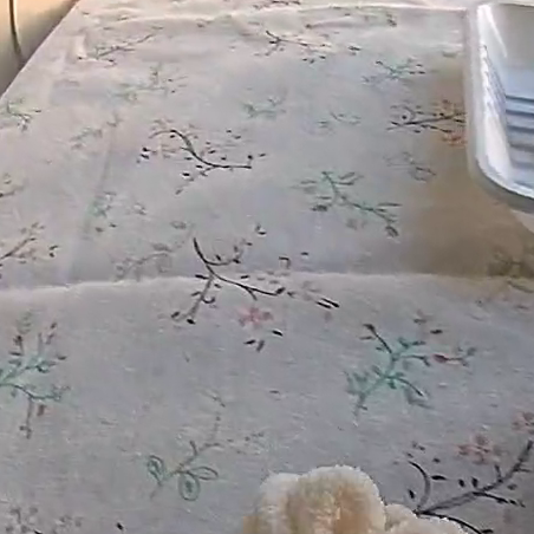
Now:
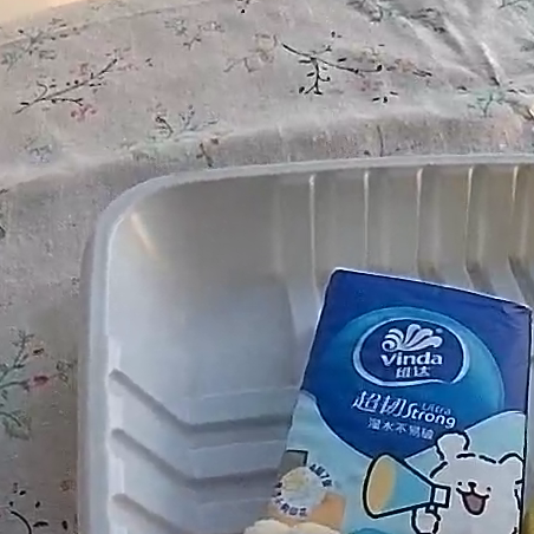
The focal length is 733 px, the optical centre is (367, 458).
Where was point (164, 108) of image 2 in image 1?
[485, 0]
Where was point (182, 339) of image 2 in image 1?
[502, 68]
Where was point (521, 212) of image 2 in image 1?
out of view
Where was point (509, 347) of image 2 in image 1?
out of view
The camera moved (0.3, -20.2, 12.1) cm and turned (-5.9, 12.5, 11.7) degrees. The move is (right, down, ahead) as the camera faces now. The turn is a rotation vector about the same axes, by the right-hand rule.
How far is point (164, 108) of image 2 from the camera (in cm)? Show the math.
Match in image 1: (485, 0)
Lens distortion: too large to triangulate
Depth by eye ≈ 24.9 cm
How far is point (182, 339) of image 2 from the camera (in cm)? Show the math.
Match in image 1: (502, 68)
Lens distortion: too large to triangulate
Depth by eye ≈ 19.1 cm
